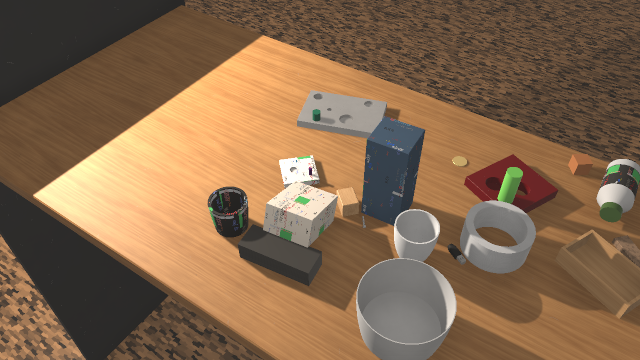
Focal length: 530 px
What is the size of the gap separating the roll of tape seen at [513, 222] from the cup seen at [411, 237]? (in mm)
About 44mm
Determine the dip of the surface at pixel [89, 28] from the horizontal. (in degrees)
About 90°
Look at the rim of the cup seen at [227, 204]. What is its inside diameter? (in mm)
About 52mm
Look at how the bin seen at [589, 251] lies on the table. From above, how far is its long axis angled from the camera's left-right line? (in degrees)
About 59°
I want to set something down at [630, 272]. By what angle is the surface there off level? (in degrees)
About 88°
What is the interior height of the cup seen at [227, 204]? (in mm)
About 51mm
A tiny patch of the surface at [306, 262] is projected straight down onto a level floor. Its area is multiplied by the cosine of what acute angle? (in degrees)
About 1°
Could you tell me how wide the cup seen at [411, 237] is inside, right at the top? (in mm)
About 59mm
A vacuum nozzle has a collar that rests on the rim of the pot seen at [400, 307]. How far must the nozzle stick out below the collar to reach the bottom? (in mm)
About 67mm
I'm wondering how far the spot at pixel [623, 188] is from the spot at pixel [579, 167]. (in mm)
About 92mm
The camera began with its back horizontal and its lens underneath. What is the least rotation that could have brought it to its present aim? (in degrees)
About 45°
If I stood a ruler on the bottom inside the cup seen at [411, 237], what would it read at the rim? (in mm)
About 62mm
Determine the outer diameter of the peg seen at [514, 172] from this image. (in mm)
About 24mm
